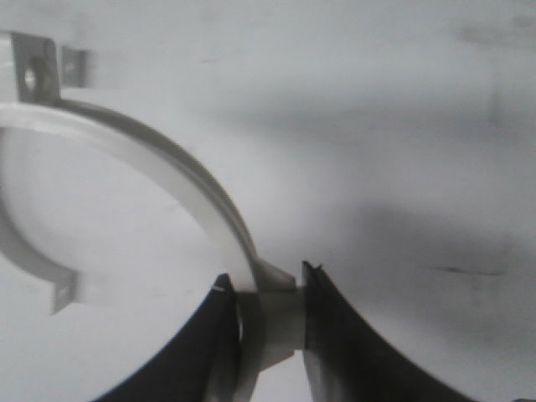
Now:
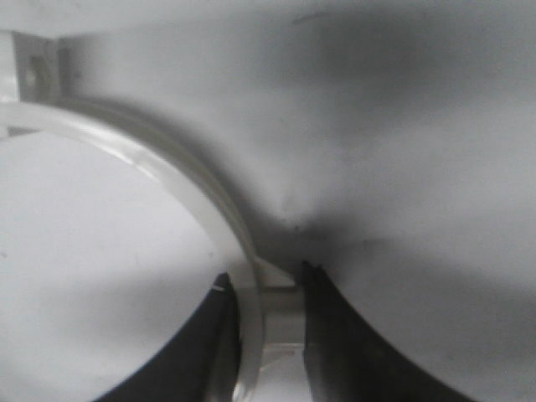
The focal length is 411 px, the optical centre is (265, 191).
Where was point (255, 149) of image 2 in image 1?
[173, 120]
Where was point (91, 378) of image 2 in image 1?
[64, 231]
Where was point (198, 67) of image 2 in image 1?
[152, 73]
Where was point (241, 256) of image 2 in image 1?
moved
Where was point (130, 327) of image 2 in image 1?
[91, 205]
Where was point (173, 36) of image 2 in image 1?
[143, 56]
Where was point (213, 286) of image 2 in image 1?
on the gripper
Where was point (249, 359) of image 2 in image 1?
moved
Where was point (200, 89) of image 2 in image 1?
[151, 84]
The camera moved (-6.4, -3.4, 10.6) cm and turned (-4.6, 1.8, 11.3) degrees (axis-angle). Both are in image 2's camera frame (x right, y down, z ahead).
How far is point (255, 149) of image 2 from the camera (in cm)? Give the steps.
Same point in image 1: (173, 120)
Lens distortion: small
Without the rotation = (173, 120) rotated by (4.6, -1.8, -11.3) degrees = (142, 106)
Parallax in x = 142 - 255 = -113 px
Pixels from centre = 142 - 265 = -123 px
Depth = (focal length * move right - pixels from centre * move ahead) / parallax = (411 * (-6.4) - (-123) * 10.6) / (-113) = (-2630.4 - (-1303.8)) / (-113) = -1326.6 / (-113) = 11.7 cm
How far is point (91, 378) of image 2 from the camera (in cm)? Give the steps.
Same point in image 1: (64, 231)
Lens distortion: small
Without the rotation = (64, 231) rotated by (4.6, -1.8, -11.3) degrees = (58, 239)
Parallax in y = 239 - 378 = -139 px
Pixels from centre = 239 - 191 = 48 px
Depth = (focal length * move down - pixels from centre * move ahead) / parallax = (411 * (-3.4) - 48 * 10.6) / (-139) = (-1397.4 - 508.8) / (-139) = -1906.2 / (-139) = 13.7 cm
